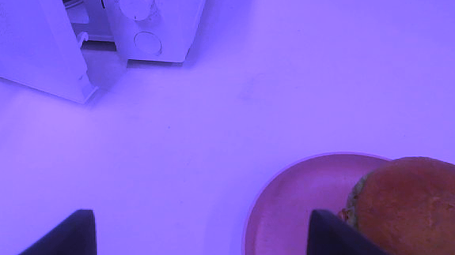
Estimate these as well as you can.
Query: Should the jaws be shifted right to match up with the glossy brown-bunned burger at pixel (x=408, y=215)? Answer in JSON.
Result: {"value": true}
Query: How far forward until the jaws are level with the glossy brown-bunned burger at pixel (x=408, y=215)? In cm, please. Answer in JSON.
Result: {"value_cm": 12.6}
